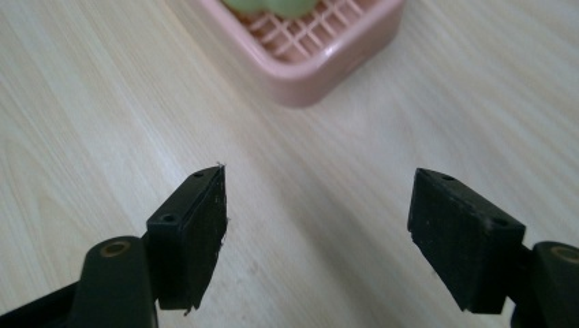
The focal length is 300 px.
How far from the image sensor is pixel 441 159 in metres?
0.150

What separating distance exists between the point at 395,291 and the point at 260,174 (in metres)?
0.089

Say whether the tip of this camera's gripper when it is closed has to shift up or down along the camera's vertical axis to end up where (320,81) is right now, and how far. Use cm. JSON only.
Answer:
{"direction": "up", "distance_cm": 4.6}

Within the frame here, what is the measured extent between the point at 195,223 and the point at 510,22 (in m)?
0.186

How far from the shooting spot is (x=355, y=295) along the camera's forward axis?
0.145 metres

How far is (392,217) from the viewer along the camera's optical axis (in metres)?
0.148

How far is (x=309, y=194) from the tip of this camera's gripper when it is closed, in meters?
0.043

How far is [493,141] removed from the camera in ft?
0.488

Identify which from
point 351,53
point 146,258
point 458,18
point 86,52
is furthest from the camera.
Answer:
point 86,52

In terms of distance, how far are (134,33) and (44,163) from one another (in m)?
0.093

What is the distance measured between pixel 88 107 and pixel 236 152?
9.6 cm

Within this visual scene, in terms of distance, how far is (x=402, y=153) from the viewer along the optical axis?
0.499 ft

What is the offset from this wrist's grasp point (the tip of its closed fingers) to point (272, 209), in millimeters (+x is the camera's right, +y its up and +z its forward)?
(-17, -17, 43)

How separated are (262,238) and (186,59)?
111 millimetres

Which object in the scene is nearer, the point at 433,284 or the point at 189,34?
the point at 433,284

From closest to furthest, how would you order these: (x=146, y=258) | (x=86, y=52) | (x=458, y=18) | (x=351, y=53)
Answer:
1. (x=146, y=258)
2. (x=351, y=53)
3. (x=458, y=18)
4. (x=86, y=52)

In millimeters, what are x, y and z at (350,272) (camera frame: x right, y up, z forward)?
(30, -54, 147)

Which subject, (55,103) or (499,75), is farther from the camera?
(55,103)

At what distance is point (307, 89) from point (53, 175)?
154mm

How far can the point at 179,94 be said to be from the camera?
0.557 ft

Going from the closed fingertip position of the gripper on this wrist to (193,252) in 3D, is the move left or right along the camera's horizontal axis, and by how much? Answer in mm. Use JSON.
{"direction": "left", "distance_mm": 31}

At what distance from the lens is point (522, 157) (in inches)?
5.76

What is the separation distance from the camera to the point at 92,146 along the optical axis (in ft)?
0.561

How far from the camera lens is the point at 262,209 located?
15.6 centimetres

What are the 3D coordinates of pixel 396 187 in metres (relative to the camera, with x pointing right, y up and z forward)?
(0.054, -0.012, 0.150)

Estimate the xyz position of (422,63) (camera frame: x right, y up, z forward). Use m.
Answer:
(0.071, 0.054, 0.158)

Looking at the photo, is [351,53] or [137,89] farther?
[137,89]
